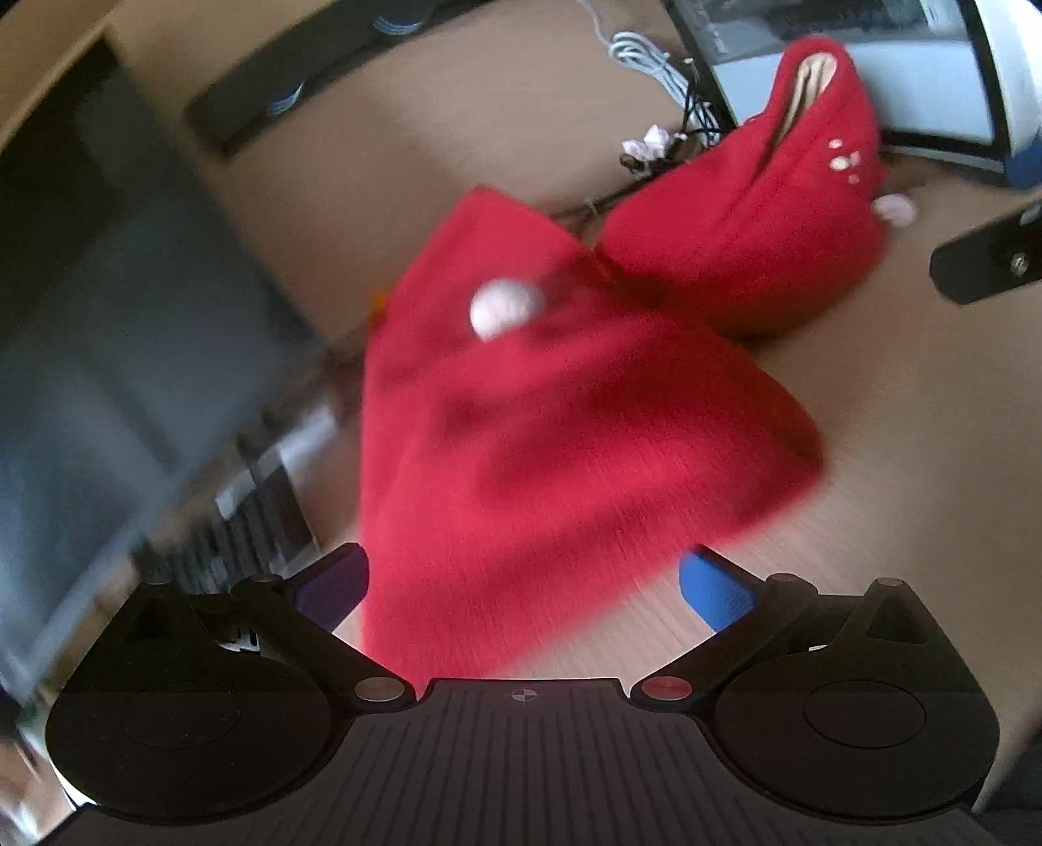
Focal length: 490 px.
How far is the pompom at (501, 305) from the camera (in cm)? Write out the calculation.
Real span: about 4.1 cm
Opposite edges: (470, 319), (538, 289)
Apparent span = sqrt((538 - 470)^2 + (319 - 289)^2) = 74 px
Depth = focal length * real span / apparent span = 490 * 4.1 / 74 = 27.1 cm
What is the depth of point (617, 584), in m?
0.128
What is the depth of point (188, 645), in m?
0.058
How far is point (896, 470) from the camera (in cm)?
14.2
